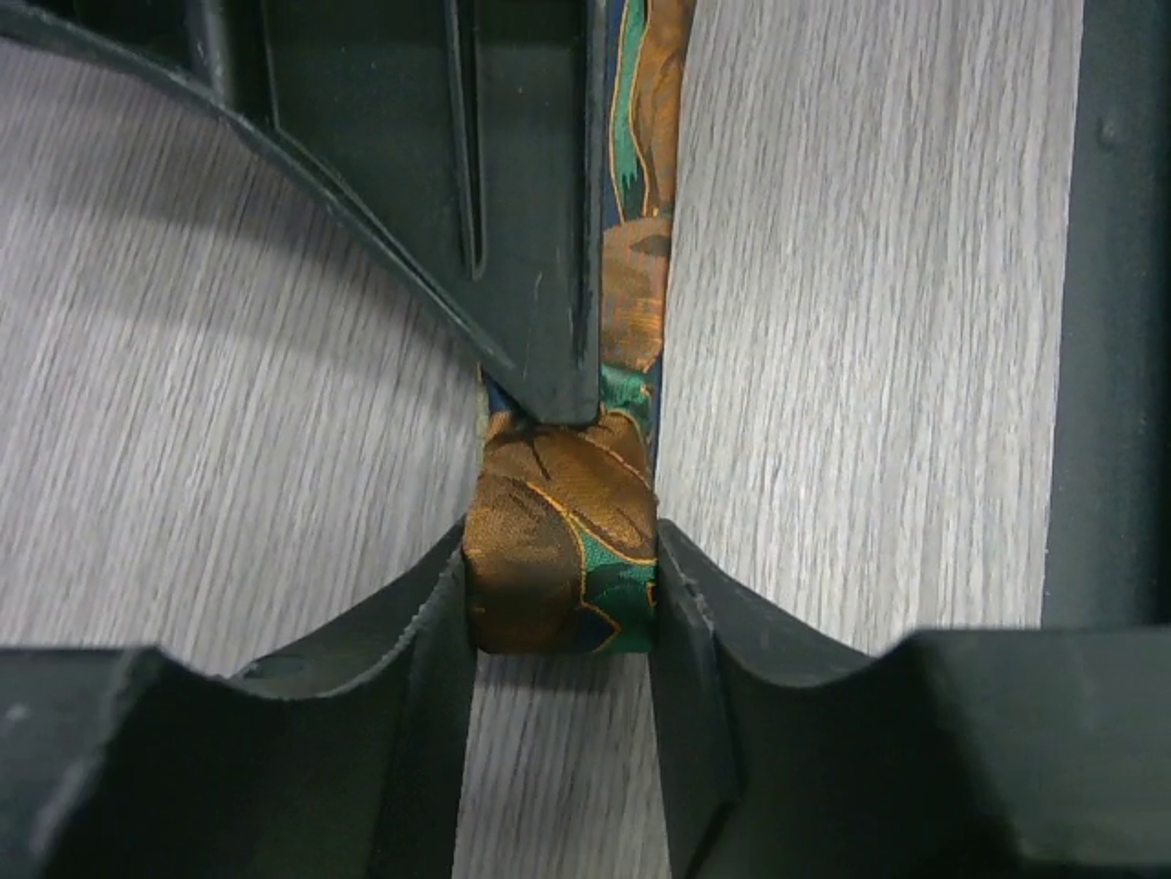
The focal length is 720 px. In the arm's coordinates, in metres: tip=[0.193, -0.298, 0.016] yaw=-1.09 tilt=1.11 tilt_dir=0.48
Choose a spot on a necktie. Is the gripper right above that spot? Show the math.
Necktie: pixel (558, 530)
Where the gripper would land: (571, 531)
Error right in the image: about -0.001 m
Error up in the image: about -0.003 m
Image right, in the arm's axes = (cos(yaw), sin(yaw)) = (cos(-1.09), sin(-1.09)) = (0.462, -0.887)
Image up, in the arm's axes = (-sin(yaw), cos(yaw)) = (0.887, 0.462)
Move = error right * image right + error up * image up = -0.001 * (0.462, -0.887) + (-0.003) * (0.887, 0.462) = (-0.003, 0.000) m
New position = tip + move = (0.193, -0.298) + (-0.003, 0.000) = (0.190, -0.298) m
Distance to move = sqrt((-0.003)^2 + 0.000^2) = 0.003 m
Lined up (within 0.02 m)? 0.003 < 0.02, so yes
